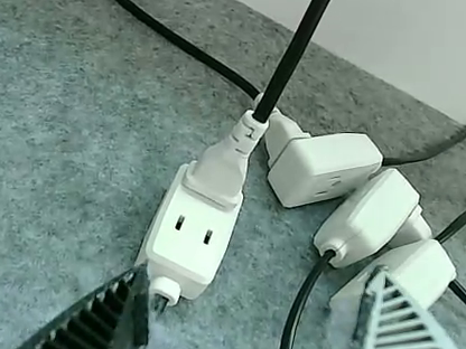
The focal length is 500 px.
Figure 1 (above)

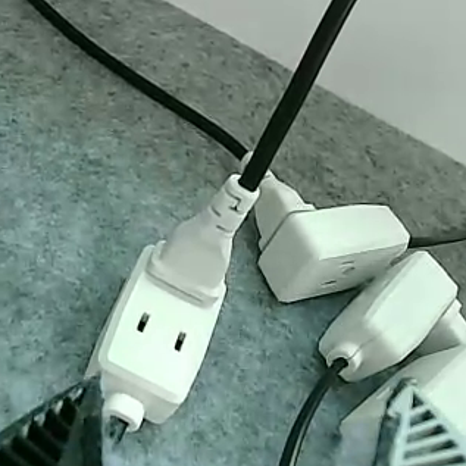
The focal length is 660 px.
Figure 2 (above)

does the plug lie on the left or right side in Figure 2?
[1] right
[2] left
1
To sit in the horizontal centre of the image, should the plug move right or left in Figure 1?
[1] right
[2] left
2
